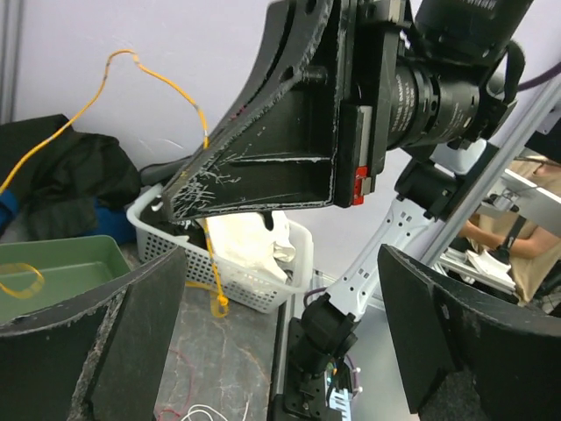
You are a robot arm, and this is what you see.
Of pixel (x=182, y=53) and pixel (x=22, y=331), the one sitting further away is pixel (x=182, y=53).
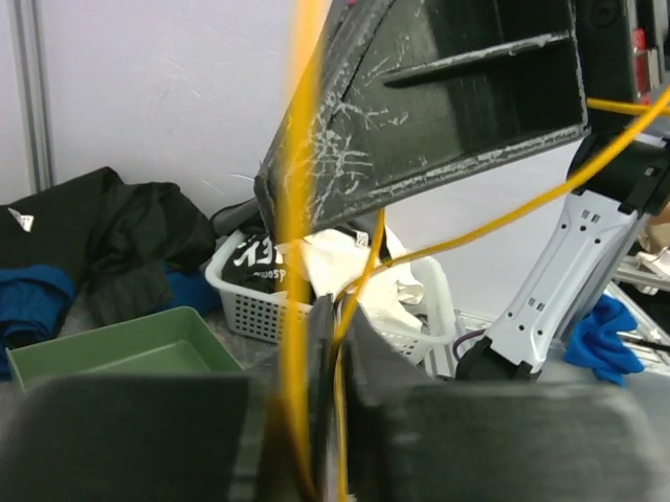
Of pixel (x=211, y=41) and pixel (x=627, y=24), the one sitting further away is pixel (x=211, y=41).
